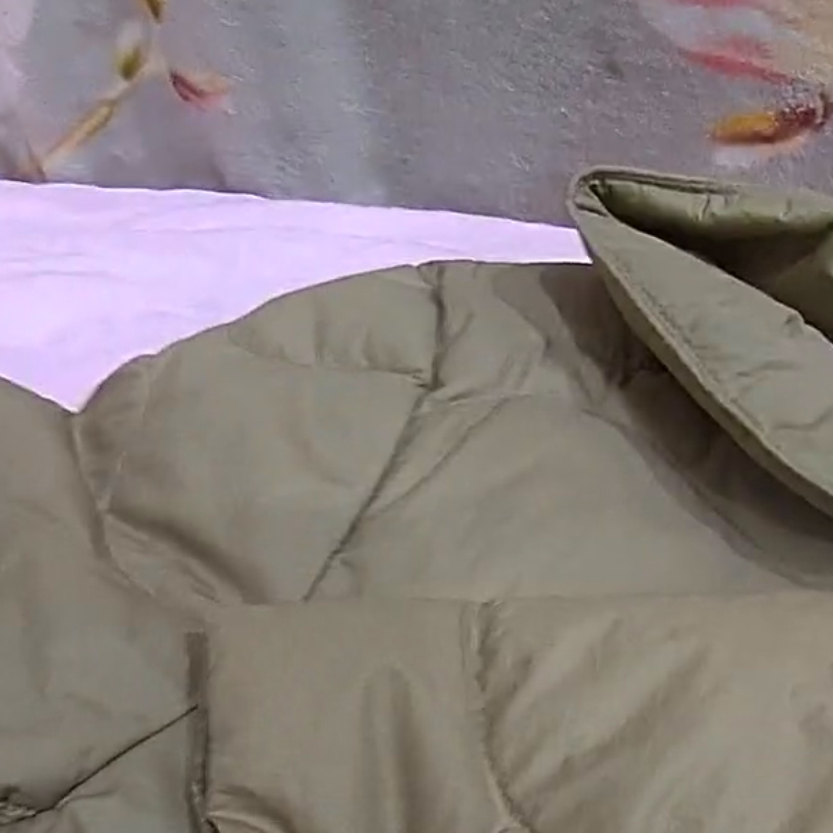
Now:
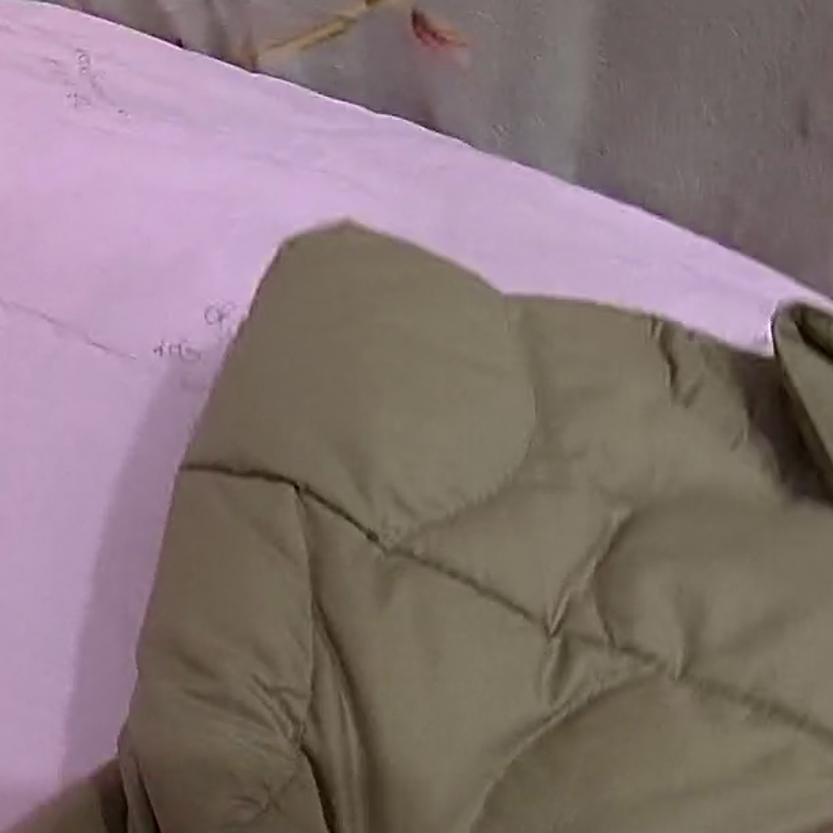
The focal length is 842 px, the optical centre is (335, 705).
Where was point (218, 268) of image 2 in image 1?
out of view
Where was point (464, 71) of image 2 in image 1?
[233, 118]
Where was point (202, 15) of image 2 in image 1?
out of view
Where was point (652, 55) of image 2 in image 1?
[419, 36]
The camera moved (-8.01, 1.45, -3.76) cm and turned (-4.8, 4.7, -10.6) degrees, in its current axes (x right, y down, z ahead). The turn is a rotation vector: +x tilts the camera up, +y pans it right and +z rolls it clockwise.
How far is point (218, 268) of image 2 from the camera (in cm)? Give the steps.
In image 1: out of view, so can't triangulate
Depth by eye ≈ 24.4 cm
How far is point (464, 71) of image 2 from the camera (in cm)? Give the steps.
In image 1: (233, 118)
Lens distortion: too large to triangulate
Depth by eye ≈ 32.2 cm
